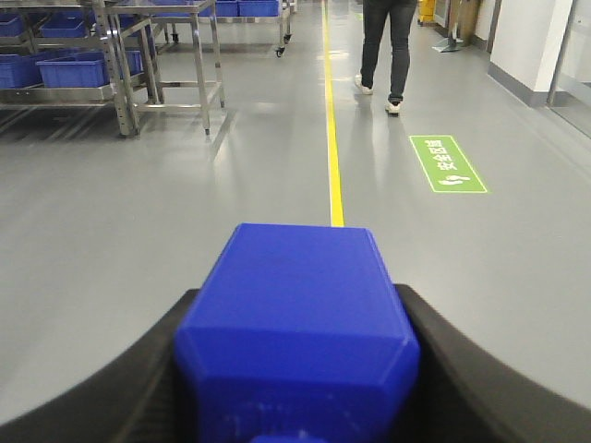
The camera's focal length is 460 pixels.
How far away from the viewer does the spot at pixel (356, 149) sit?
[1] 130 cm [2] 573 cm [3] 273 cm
[3]

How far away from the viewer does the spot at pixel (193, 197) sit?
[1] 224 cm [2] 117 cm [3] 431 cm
[1]

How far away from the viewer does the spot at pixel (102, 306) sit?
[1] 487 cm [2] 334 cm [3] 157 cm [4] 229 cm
[3]

